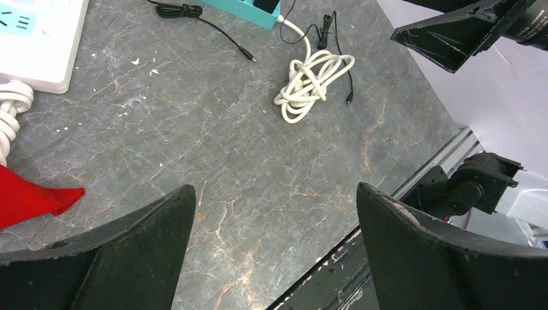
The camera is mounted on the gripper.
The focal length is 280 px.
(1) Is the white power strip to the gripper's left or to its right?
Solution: Left
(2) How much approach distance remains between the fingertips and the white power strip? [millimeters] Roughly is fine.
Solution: About 215 millimetres
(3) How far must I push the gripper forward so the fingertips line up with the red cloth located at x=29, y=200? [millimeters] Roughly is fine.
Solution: About 41 millimetres
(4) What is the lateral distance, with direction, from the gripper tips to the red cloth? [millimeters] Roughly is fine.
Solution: Left: 209 millimetres
